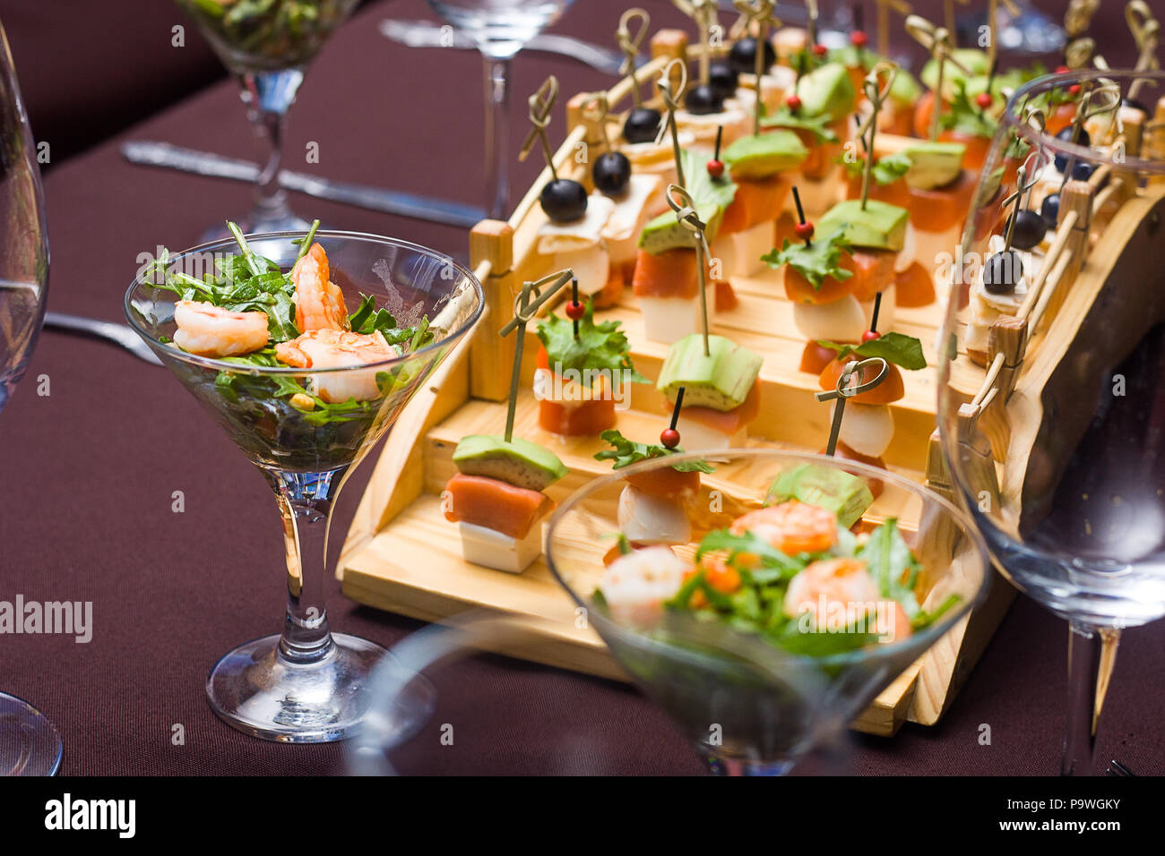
max dimension of the second martini glass with salad at column 303, row 421 (millimeters)	169
the cooked shrimp at column 845, row 600 depth estimate (millimeters)	513
the second martini glass with salad at column 303, row 421 distance from viewpoint (millimeters)	627
